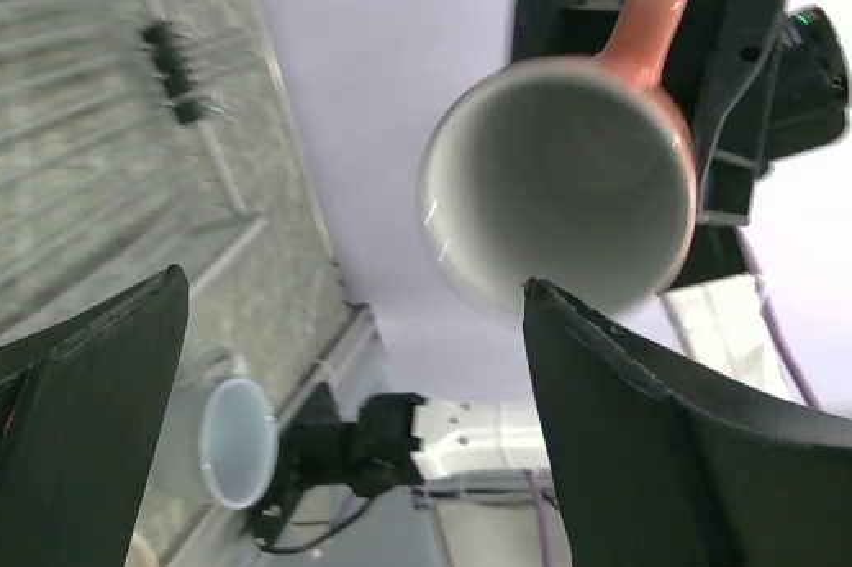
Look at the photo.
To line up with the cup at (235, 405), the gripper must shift left.
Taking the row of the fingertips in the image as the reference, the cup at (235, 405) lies below it.
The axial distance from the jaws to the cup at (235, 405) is 10.6 cm.
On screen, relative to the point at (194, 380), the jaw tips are higher.
